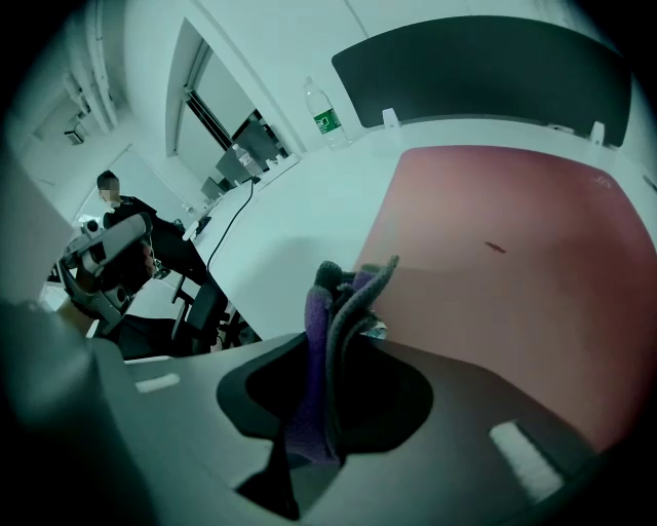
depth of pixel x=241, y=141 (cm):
62.8
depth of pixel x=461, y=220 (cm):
12.6
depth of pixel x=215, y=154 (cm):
120.5
